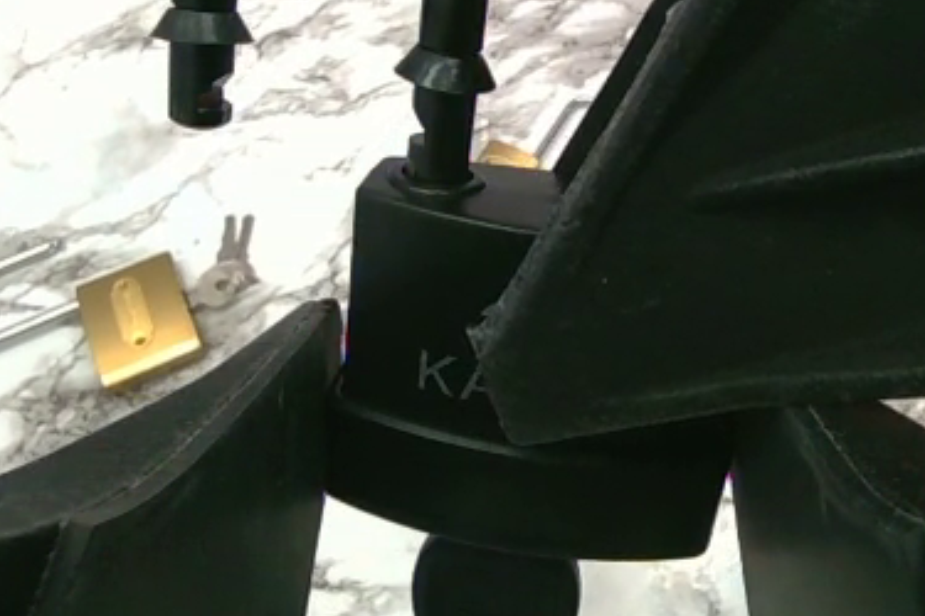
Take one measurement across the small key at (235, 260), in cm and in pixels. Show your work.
Physical size ≈ 4.8 cm
Edge pixels: (213, 308), (253, 223)
Apparent size = sqrt((253 - 213)^2 + (308 - 223)^2) = 94 px
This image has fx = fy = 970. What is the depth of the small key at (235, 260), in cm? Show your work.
Distance from the camera = focal length * physical size / apparent size = 970 * 4.8 / 94 = 49.5 cm
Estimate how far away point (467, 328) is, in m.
0.123
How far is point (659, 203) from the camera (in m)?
0.098
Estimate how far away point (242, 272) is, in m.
0.470
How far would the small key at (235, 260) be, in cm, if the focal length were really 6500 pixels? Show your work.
Distance from the camera = focal length * physical size / apparent size = 6500 * 4.8 / 94 = 331.9 cm
